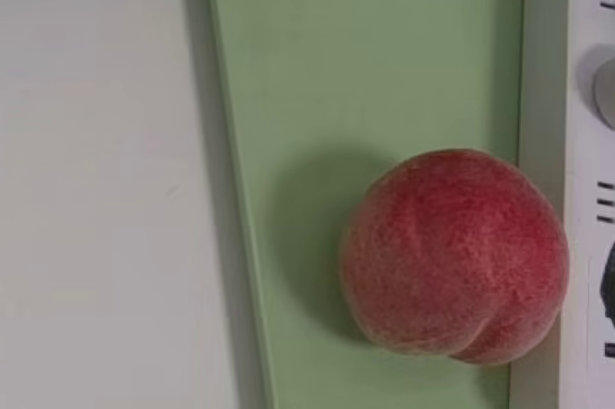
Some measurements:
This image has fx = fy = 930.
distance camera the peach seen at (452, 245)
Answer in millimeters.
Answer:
Looks like 274 mm.
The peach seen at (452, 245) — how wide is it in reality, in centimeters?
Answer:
Maybe 6.8 cm.
